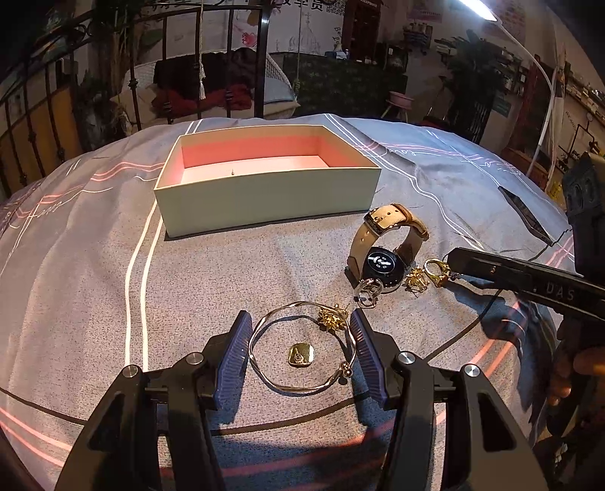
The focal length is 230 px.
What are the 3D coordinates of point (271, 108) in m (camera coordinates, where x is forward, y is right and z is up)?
(1.196, -0.183, 0.878)

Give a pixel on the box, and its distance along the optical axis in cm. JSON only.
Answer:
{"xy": [265, 196], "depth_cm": 18.3}

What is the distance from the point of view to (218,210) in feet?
0.58

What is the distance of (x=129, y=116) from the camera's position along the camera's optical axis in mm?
881

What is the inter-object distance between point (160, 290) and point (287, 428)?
0.12 m

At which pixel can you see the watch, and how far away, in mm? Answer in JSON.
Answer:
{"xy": [382, 246], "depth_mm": 190}

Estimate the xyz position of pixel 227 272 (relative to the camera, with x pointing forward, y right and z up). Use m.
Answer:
(0.155, -0.052, -0.012)

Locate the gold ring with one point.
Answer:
[436,269]

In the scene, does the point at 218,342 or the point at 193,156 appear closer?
the point at 218,342

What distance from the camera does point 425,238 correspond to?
14.7 cm

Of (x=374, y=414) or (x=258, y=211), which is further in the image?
(x=258, y=211)

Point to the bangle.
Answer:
(303, 351)

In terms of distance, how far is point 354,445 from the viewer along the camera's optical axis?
0.08 m

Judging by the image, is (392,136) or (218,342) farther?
(392,136)

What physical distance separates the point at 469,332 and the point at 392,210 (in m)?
0.10

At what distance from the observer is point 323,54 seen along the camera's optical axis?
6.461 ft

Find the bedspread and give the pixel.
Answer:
(93, 264)

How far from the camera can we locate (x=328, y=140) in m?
0.28

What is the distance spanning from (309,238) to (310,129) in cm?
19.2

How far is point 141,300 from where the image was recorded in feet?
0.41

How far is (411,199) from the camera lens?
0.801 ft

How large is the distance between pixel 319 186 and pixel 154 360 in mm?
178
